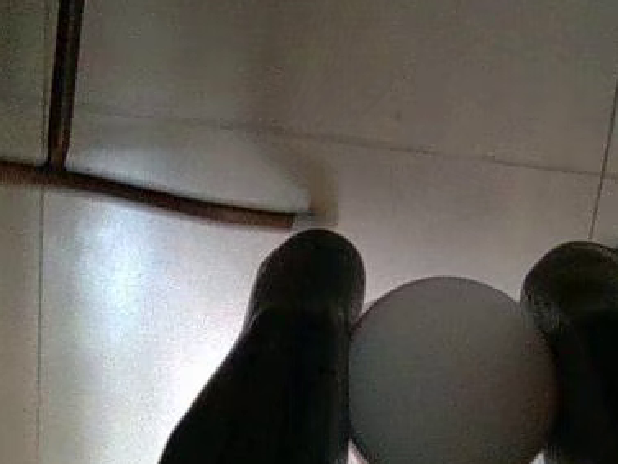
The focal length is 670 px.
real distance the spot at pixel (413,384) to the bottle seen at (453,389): 0.5 centimetres
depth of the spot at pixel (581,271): 8.6 centimetres
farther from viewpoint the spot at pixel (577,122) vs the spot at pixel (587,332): The spot at pixel (577,122)
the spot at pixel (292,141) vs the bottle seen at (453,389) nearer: The bottle seen at (453,389)
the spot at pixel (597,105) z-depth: 54.7 centimetres
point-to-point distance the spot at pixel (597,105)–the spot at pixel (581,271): 52.1 centimetres
